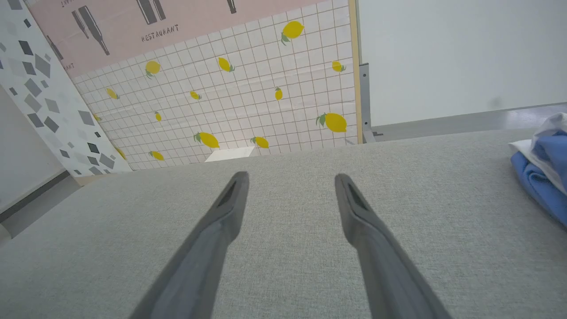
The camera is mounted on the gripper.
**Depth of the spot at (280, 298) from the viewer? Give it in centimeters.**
18.6

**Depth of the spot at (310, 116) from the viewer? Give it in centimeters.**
89.4

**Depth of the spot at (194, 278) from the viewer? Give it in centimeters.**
6.0

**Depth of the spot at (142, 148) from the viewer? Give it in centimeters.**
116.5

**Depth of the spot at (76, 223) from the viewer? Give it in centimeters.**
38.0

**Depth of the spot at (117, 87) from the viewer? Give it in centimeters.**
98.3

